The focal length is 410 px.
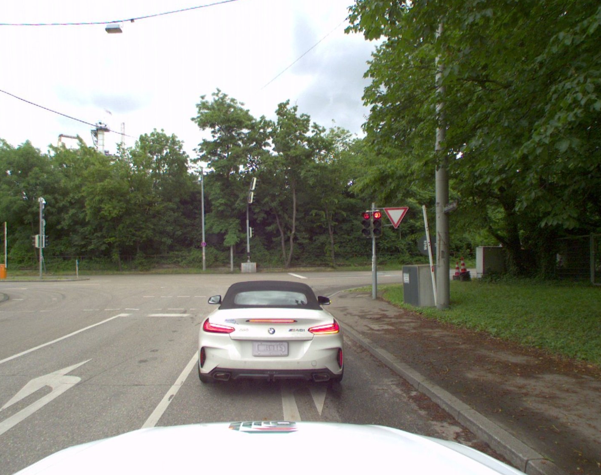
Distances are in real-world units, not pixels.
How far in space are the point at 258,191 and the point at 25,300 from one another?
85.2 ft

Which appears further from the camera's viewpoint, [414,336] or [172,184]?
[172,184]

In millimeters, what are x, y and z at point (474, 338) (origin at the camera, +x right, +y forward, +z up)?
(3102, 7719, -1822)

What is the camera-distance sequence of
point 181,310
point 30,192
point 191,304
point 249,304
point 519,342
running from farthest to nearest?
point 30,192
point 191,304
point 181,310
point 519,342
point 249,304

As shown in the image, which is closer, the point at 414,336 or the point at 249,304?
the point at 249,304

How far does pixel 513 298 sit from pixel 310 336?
10741mm

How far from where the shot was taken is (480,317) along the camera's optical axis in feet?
32.5

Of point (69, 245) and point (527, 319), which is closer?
point (527, 319)

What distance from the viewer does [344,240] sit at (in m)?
42.0

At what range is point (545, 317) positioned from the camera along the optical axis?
362 inches

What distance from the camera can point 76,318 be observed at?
10718 millimetres

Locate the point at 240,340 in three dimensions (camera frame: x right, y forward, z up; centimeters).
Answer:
(-71, 464, -117)

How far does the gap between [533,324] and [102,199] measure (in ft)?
118

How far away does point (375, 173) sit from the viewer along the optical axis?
1725cm

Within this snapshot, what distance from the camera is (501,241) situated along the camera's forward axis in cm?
1964

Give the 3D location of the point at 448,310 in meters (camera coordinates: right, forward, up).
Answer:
(3.72, 10.93, -1.87)

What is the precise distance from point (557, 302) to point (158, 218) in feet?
130

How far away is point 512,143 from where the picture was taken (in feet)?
19.8

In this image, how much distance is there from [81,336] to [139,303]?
6.33m

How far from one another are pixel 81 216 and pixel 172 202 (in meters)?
8.64

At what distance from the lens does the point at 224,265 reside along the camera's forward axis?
40.2 m

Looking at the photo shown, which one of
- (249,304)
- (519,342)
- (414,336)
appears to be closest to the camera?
(249,304)

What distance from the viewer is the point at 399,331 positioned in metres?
8.81
